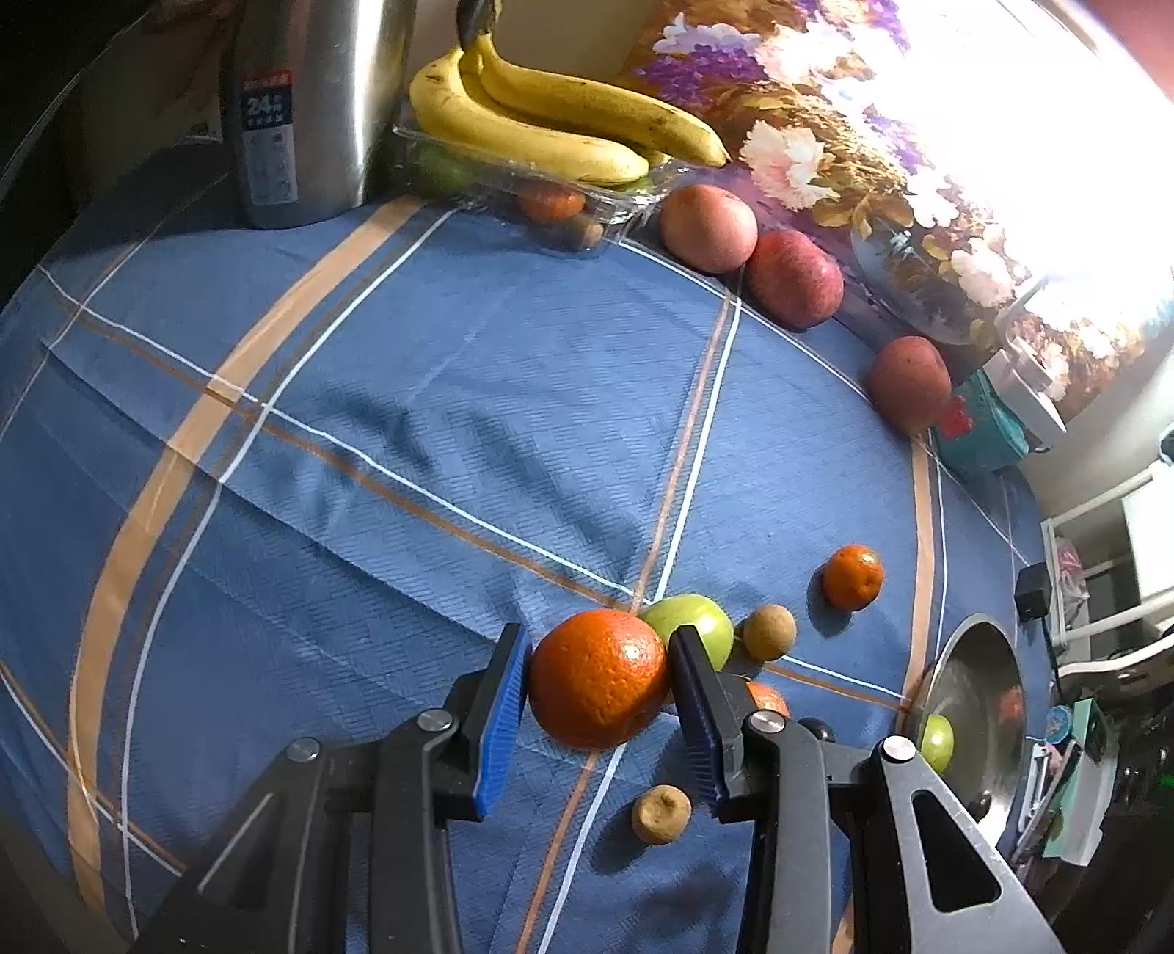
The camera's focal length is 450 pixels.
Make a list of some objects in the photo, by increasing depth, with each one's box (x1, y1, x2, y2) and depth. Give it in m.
- green lime: [919, 714, 955, 775], 0.188 m
- green lime: [414, 143, 476, 197], 0.220 m
- clear plastic container: [389, 106, 690, 256], 0.240 m
- red apple: [659, 184, 758, 274], 0.256 m
- red apple: [746, 230, 844, 331], 0.270 m
- red apple: [864, 335, 951, 437], 0.277 m

